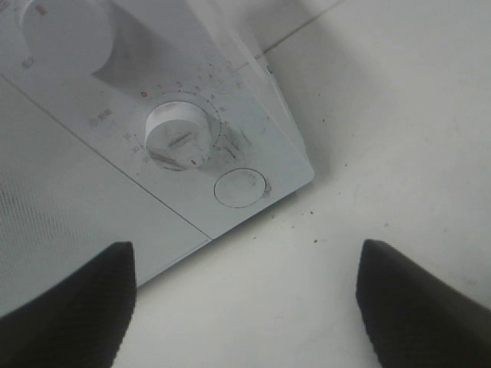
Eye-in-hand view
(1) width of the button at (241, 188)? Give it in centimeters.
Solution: 4cm
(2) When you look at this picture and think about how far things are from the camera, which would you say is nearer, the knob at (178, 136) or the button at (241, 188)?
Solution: the knob
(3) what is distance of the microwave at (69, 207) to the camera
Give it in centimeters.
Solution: 25cm
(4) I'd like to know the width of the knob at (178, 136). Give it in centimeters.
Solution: 3cm
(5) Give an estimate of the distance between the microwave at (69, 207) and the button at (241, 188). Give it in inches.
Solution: 4in
